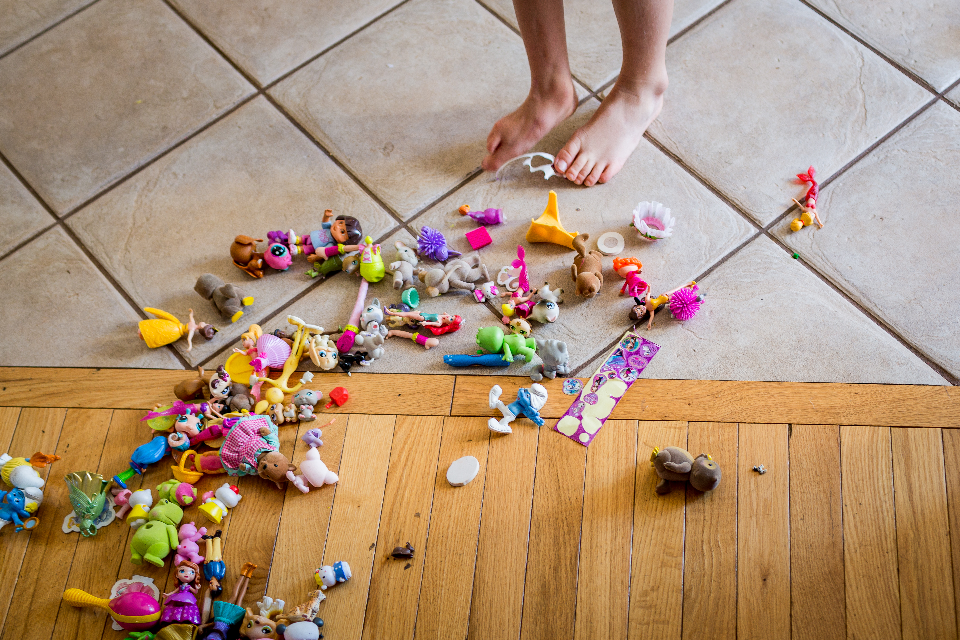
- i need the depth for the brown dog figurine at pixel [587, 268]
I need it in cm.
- around 116.8 centimetres
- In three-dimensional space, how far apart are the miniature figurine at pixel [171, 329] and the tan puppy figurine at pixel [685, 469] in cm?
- around 66.3 centimetres
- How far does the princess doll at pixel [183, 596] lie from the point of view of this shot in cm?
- around 102.0 centimetres
